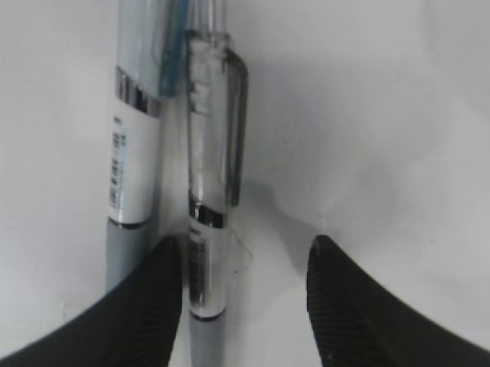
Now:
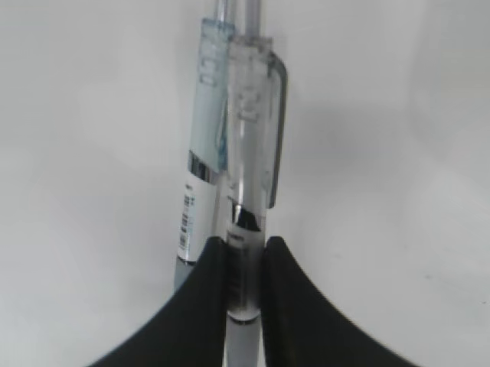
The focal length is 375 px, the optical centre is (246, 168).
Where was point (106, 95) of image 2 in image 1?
out of view
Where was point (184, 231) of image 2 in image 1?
[115, 183]
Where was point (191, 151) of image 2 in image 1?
[119, 69]
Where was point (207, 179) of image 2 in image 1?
[144, 108]
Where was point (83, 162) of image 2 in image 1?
out of view
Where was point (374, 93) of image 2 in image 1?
out of view
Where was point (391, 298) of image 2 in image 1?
[381, 269]
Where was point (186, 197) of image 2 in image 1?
[115, 135]
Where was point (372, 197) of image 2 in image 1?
[366, 142]
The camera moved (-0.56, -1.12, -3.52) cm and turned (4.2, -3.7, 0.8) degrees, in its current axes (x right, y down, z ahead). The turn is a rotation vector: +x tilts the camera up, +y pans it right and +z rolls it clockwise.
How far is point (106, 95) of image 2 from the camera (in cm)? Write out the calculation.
Match in image 1: out of view, so can't triangulate
Depth by eye ≈ 13.0 cm
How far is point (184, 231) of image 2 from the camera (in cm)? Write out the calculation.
Match in image 1: (115, 183)
Lens distortion: small
Corrected for the turn = (115, 183) rotated by (-4.2, 3.7, -0.8) degrees = (141, 212)
Shift in x = 141 − 184 = -43 px
Pixels from centre = 141 − 246 = -105 px
Depth = (focal length × move right − pixels from centre × move ahead) ÷ shift = (375 × (-0.56) − (-105) × (-3.52)) ÷ (-43) = (-210 − 369.6) ÷ (-43) = -579.6 ÷ (-43) = 13.5 cm
